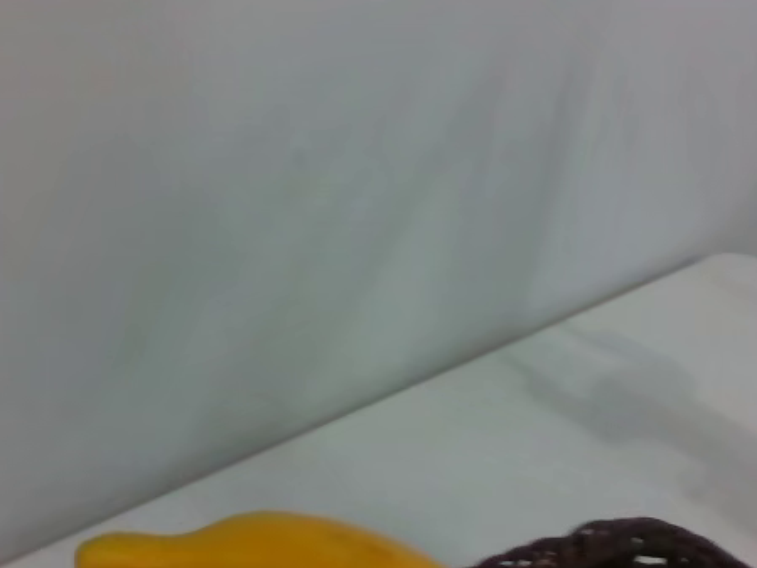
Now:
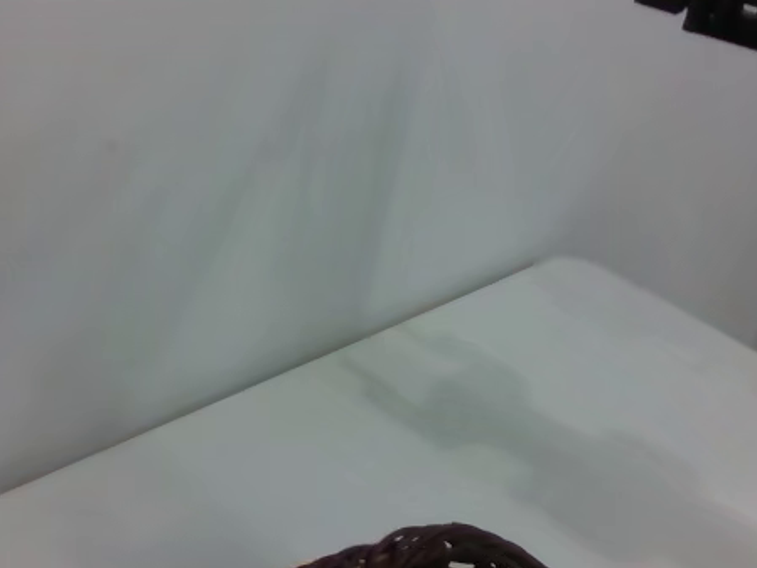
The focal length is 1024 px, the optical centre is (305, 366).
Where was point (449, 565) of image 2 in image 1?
[636, 559]
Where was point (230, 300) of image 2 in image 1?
[398, 301]
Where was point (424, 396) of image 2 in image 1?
[588, 395]
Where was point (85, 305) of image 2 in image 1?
[267, 308]
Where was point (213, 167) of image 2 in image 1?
[387, 173]
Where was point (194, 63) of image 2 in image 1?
[373, 74]
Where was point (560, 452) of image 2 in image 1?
[733, 450]
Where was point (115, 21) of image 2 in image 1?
[304, 38]
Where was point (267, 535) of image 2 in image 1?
[440, 529]
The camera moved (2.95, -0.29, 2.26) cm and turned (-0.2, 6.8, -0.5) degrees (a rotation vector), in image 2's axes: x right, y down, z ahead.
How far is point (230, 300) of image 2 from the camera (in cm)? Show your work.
Match in image 1: (398, 301)
Lens distortion: small
Corrected for the turn = (398, 301) rotated by (0.2, -6.8, 0.5) degrees = (277, 298)
Disparity in x = 277 - 230 = 47 px
Pixels from centre = 277 - 305 = -28 px
Depth = (focal length · move right - pixels from centre · move ahead) / disparity = (1024 · 2.95 - (-28) · 2.26) / 47 = (3020.8 - (-63.28)) / 47 = 3084.08 / 47 = 65.6 cm
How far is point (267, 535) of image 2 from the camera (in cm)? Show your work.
Match in image 1: (440, 529)
Lens distortion: small
Corrected for the turn = (440, 529) rotated by (0.2, -6.8, 0.5) degrees = (316, 525)
Disparity in x = 316 - 267 = 49 px
Pixels from centre = 316 - 305 = 11 px
Depth = (focal length · move right - pixels from centre · move ahead) / disparity = (1024 · 2.95 - 11 · 2.26) / 49 = (3020.8 - 24.86) / 49 = 2995.94 / 49 = 61.1 cm
